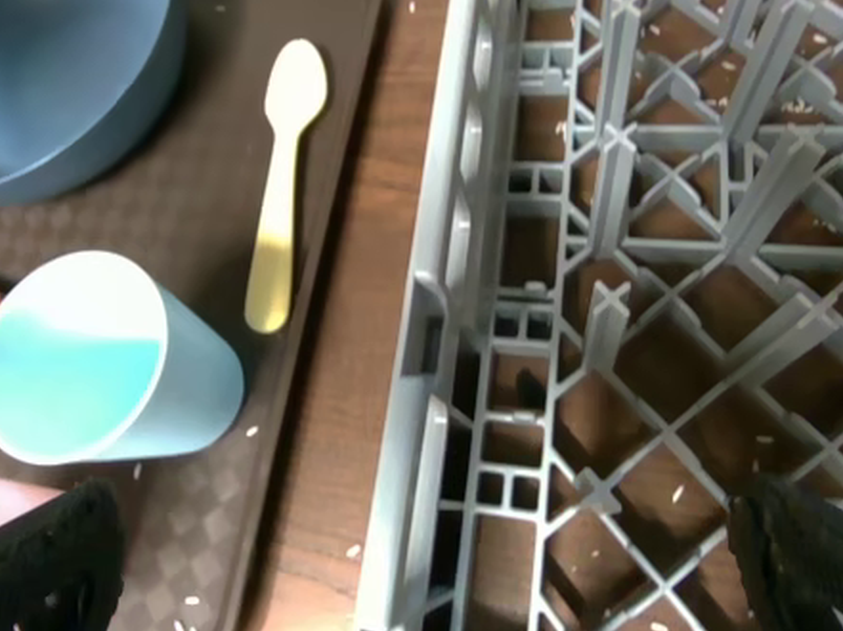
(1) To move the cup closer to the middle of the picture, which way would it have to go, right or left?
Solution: right
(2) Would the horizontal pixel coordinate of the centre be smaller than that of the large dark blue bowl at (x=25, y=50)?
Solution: no
